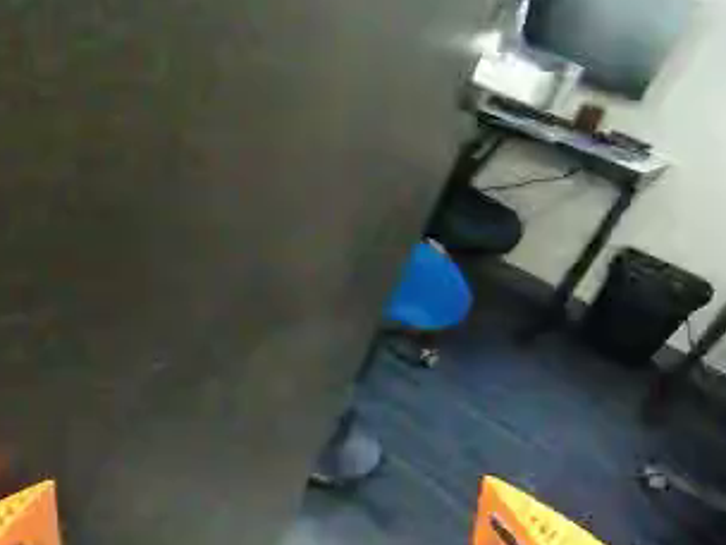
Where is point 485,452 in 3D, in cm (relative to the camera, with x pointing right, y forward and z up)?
(35.9, 172.6, -53.8)

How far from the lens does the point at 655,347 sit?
8.614 feet

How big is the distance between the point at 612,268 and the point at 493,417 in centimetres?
105.4

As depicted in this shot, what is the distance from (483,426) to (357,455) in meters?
0.600

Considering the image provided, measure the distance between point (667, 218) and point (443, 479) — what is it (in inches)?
67.05

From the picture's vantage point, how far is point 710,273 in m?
2.641

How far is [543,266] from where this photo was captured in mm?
2972

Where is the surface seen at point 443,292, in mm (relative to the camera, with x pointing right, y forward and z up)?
(158, 1233, -47)

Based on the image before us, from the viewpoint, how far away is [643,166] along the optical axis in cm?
233.6

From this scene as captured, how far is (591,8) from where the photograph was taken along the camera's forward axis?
2.561m

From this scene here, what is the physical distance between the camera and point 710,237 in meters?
2.620

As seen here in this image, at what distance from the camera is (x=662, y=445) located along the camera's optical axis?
2.125 m

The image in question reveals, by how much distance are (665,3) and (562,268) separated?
1.071m

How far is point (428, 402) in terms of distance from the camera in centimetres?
185.8

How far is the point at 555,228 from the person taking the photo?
2914 millimetres

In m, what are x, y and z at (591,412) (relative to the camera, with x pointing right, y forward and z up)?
(0.798, 2.168, -0.510)
